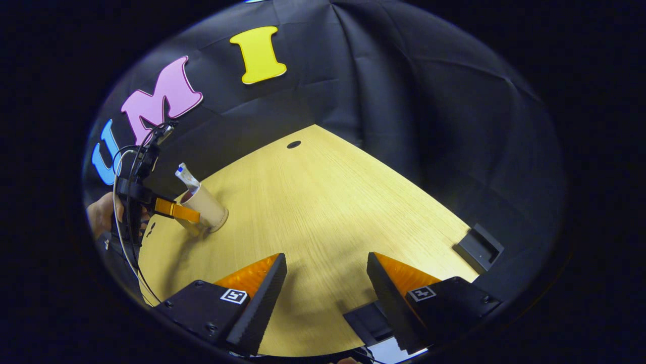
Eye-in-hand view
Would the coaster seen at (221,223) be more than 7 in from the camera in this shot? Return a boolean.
True
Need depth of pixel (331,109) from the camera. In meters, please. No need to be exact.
0.64 m.
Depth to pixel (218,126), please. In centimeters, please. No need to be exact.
49 cm.
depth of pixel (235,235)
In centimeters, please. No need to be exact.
29 cm.
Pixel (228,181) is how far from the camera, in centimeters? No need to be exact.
50 cm.
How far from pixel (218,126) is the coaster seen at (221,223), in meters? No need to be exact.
0.42 m.
